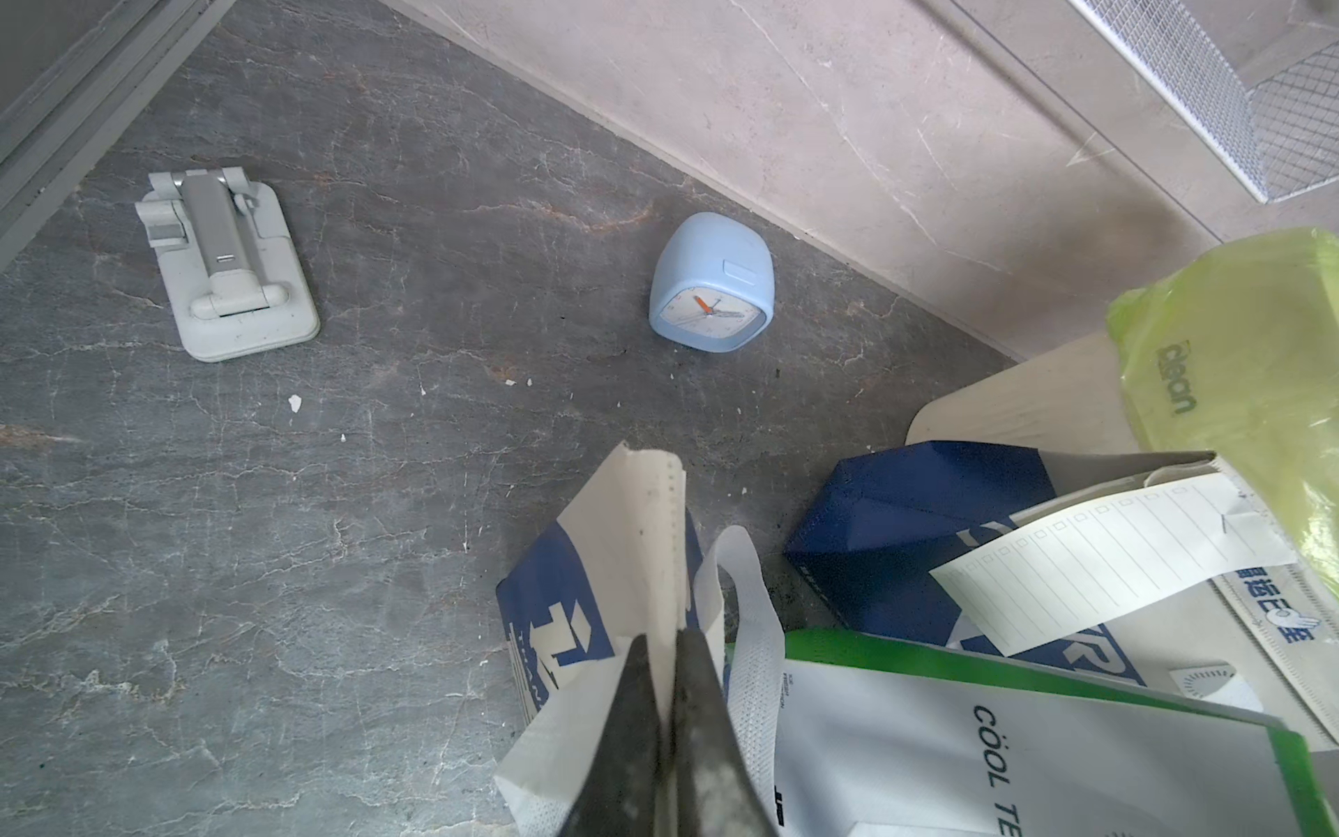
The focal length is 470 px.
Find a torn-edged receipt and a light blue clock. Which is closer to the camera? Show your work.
Torn-edged receipt: pixel (1127, 547), depth ≈ 24.3 cm
Light blue clock: pixel (713, 286), depth ≈ 35.4 cm
Depths: 24.3 < 35.4
Closer: torn-edged receipt
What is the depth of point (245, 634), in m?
0.257
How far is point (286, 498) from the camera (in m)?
0.281
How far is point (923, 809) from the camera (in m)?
0.201
